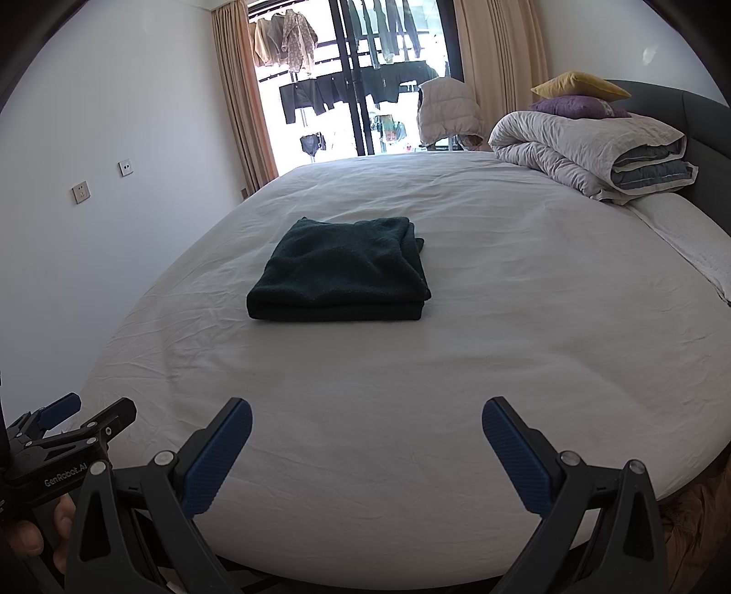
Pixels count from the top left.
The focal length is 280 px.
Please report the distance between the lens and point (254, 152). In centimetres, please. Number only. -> 200.8
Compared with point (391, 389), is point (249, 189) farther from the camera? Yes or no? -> yes
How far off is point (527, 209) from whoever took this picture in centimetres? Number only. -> 58.3
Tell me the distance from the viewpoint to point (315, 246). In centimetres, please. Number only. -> 44.0
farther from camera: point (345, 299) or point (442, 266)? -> point (442, 266)
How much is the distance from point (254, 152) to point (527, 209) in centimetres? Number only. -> 230.0
